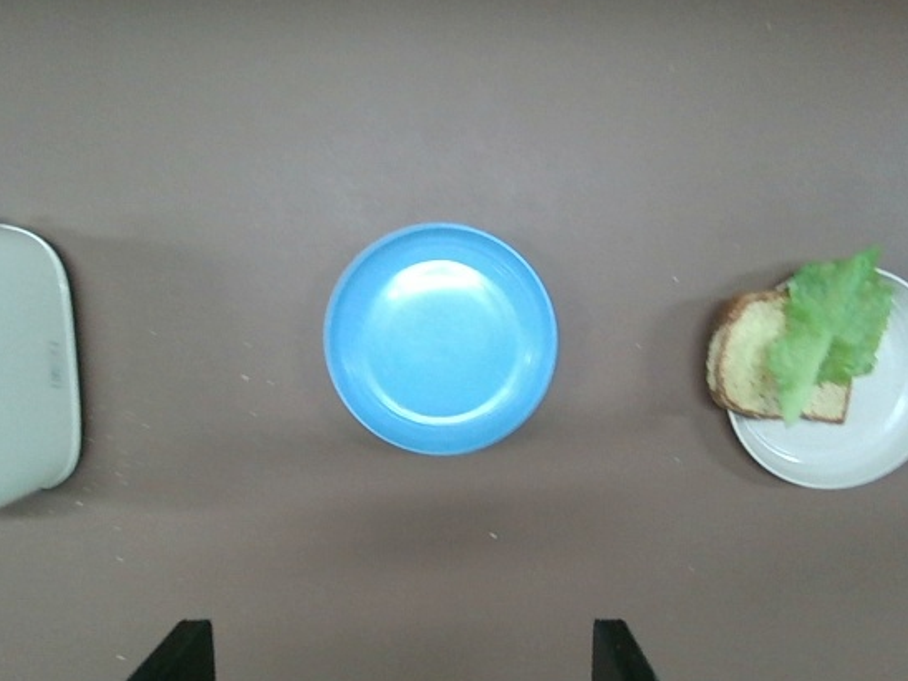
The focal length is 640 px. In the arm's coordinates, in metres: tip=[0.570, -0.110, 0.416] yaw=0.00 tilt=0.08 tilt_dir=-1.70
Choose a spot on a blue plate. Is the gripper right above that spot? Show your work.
Blue plate: pixel (438, 333)
Going straight down, the gripper lands at: (439, 382)
Offset right in the image ≈ 0.000 m
Offset up in the image ≈ 0.043 m
Image right, in the arm's axes = (cos(yaw), sin(yaw)) = (cos(0.00), sin(0.00)) = (1.000, 0.000)
Image up, in the arm's axes = (-sin(yaw), cos(yaw)) = (0.000, 1.000)
Move = offset right * image right + offset up * image up = 0.000 * (1.000, 0.000) + 0.043 * (0.000, 1.000) = (0.000, 0.043) m
New position = tip + move = (0.570, -0.110) + (0.000, 0.043) = (0.570, -0.067) m
Distance to move = sqrt(0.000^2 + 0.043^2) = 0.043 m
Lined up (within 0.02 m)? 0.043 >= 0.02, so no
